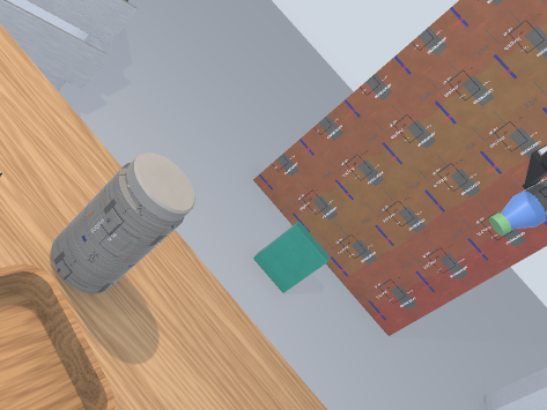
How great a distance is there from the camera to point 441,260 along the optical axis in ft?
7.653

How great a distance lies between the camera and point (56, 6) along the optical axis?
128.7 cm

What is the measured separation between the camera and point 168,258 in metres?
0.661

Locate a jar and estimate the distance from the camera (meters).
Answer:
(123, 223), 0.478 meters

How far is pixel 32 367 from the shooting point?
0.448 metres

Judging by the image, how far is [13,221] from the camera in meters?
0.522

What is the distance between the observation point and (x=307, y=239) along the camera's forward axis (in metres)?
2.002

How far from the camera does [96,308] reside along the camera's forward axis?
53.6cm

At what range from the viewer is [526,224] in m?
0.852

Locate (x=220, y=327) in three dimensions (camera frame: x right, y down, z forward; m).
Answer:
(-0.062, 0.140, 0.657)

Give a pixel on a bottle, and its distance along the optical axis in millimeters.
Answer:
(532,207), 842 millimeters

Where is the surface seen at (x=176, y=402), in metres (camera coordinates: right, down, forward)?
(-0.093, 0.188, 0.544)
